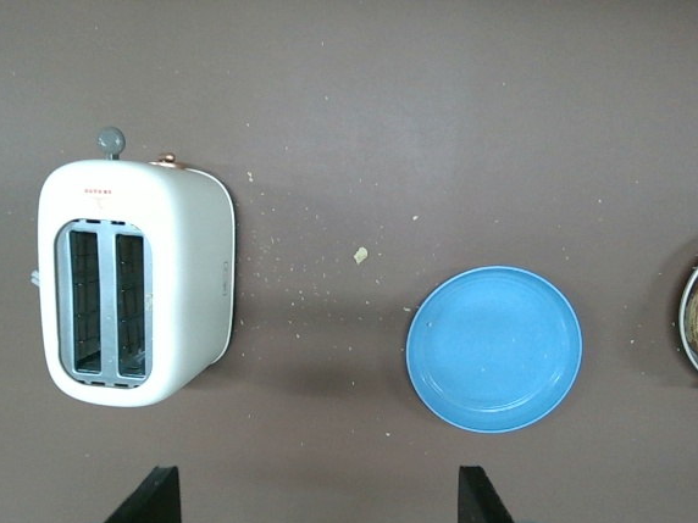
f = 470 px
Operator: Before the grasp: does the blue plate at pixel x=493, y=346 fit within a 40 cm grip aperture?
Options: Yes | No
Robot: Yes
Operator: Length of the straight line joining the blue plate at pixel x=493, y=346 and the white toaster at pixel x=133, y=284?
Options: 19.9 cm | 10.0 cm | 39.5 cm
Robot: 39.5 cm
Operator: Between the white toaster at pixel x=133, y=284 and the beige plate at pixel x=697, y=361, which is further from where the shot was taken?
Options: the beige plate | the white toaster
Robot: the beige plate
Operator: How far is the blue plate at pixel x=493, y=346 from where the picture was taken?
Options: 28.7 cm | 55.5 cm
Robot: 55.5 cm
